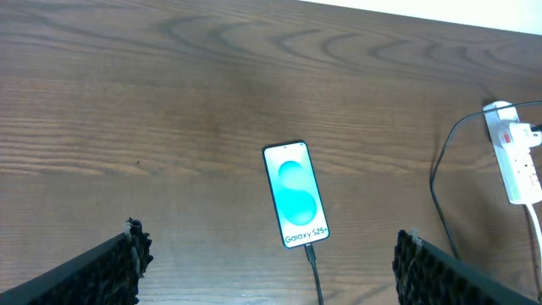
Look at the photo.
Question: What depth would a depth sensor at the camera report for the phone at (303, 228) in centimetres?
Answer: 41.6cm

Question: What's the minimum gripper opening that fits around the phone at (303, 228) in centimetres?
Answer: 7.5cm

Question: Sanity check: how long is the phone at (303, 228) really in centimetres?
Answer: 15.8cm

